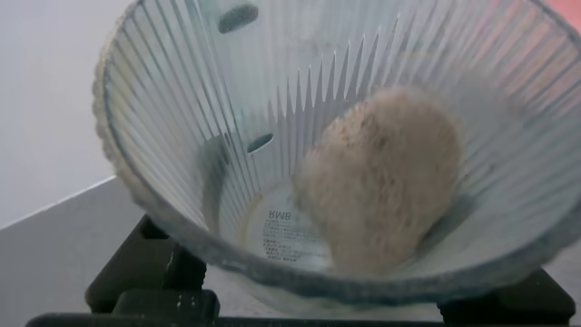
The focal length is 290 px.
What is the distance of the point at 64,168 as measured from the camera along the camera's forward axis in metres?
0.542

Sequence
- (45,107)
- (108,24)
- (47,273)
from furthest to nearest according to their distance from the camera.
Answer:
(47,273), (45,107), (108,24)

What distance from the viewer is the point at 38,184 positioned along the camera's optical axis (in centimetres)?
58.8

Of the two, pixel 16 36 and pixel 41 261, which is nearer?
pixel 16 36

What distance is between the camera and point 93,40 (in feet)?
1.099

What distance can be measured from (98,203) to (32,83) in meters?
0.259

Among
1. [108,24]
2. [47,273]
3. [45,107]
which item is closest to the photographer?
[108,24]

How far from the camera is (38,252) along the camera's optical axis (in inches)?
23.28

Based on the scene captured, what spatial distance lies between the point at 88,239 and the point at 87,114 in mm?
238

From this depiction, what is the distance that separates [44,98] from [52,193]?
30.6cm

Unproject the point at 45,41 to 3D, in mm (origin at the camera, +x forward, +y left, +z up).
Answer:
(334, 275, 139)

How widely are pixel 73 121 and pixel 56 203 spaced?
32.2cm

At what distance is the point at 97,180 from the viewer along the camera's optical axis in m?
0.580

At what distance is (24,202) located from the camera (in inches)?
25.34

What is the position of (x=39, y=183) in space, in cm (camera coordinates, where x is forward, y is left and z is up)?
(58.2, 49.2, -4.1)

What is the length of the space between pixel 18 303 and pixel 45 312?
0.108 m

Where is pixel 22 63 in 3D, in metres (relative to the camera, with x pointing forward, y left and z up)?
(0.355, 0.321, 0.122)

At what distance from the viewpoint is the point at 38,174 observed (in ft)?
1.826

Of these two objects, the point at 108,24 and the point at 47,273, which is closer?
the point at 108,24

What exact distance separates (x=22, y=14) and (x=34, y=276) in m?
0.493

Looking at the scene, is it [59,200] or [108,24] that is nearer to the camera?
[108,24]

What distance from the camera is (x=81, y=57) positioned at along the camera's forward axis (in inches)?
13.85

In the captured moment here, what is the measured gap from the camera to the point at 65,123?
44.2 cm
